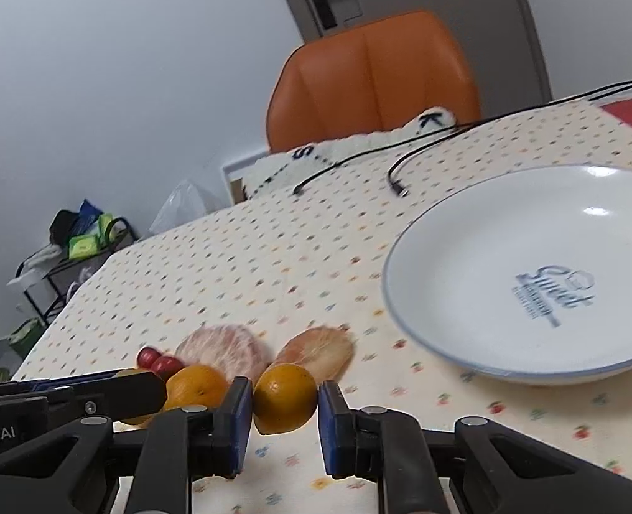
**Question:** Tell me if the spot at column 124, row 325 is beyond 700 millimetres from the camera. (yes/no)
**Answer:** no

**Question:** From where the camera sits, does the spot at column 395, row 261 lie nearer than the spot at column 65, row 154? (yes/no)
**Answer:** yes

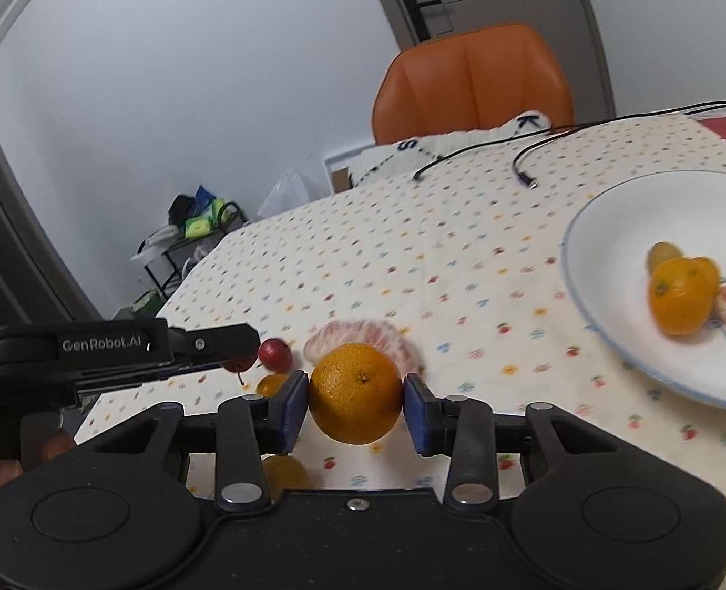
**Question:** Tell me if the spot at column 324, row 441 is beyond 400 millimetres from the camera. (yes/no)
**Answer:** no

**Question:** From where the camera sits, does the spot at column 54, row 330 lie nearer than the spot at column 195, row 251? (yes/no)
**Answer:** yes

